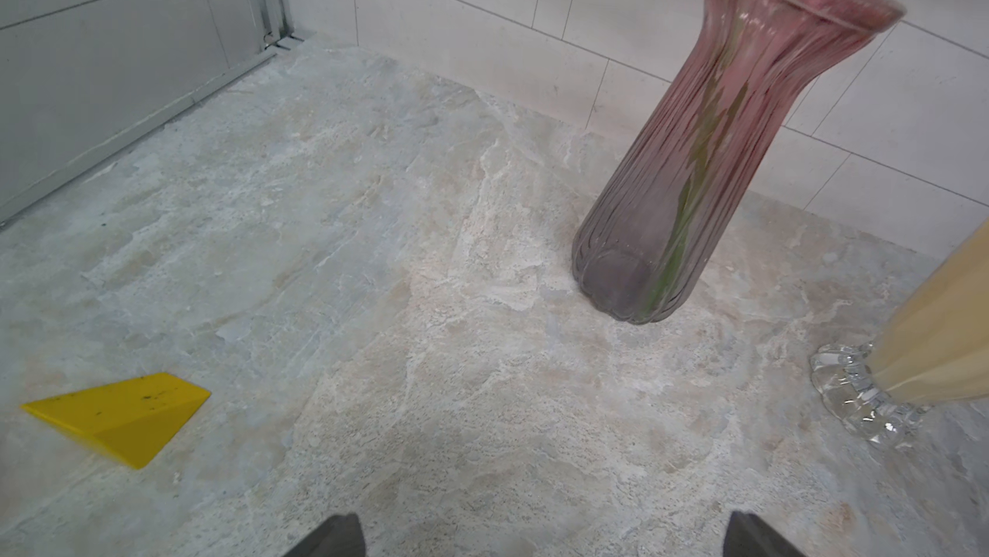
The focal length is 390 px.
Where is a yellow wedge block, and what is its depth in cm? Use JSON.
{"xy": [126, 416], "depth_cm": 16.7}
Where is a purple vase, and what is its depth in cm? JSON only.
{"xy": [789, 17], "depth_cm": 18.3}
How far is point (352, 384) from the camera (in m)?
0.229
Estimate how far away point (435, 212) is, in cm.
33.2
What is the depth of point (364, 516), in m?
0.192
